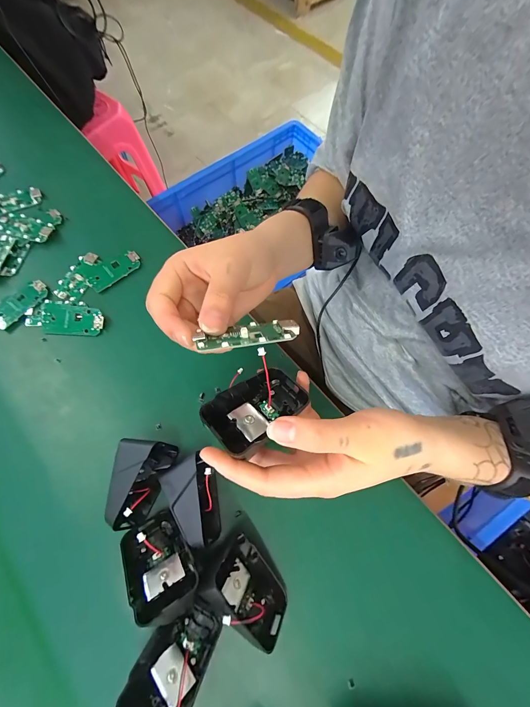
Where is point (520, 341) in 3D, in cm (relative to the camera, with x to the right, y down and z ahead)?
(16.6, -0.8, 19.5)

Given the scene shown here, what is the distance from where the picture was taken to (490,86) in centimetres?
15.3

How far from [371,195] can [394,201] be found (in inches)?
1.21

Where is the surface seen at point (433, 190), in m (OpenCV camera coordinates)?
(0.113, -0.111, 0.199)

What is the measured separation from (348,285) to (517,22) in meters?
0.244

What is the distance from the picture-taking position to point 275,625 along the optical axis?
0.221 m

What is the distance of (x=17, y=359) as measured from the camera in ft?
0.966

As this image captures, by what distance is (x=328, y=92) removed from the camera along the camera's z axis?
5.801 ft

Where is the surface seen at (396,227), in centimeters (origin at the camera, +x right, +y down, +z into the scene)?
(10.3, -10.0, 23.2)

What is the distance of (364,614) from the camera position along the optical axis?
273 mm

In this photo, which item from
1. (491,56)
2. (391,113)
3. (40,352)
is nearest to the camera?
(491,56)

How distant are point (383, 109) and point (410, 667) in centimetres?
44.0

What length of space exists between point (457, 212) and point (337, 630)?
0.348m

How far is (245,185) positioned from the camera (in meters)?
0.837

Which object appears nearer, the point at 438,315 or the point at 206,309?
the point at 206,309

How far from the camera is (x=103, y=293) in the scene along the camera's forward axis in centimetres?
32.6

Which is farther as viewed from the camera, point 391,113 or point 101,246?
point 101,246

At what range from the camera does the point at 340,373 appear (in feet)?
1.258

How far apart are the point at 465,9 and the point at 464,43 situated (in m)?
0.014

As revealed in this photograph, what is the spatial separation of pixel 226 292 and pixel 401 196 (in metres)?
0.153

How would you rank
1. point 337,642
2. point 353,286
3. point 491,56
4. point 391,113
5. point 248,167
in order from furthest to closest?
1. point 248,167
2. point 353,286
3. point 337,642
4. point 391,113
5. point 491,56

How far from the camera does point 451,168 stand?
18.4 centimetres

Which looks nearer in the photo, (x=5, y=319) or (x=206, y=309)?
(x=206, y=309)
